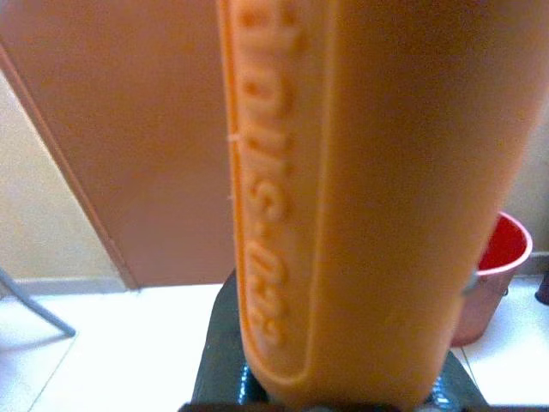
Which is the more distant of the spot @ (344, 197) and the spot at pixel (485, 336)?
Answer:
the spot at pixel (485, 336)
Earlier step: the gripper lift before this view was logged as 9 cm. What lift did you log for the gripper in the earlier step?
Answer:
The logged lift was 9 cm.
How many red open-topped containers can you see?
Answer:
Just one
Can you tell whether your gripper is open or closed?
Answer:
No, whatever is right in front of the camera blocks too much of the gripper to tell.
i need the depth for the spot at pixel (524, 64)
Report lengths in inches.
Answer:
1.7 inches
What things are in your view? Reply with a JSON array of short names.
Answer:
["orange object with raised lettering", "red bucket", "brown door", "wall", "white tiled floor"]
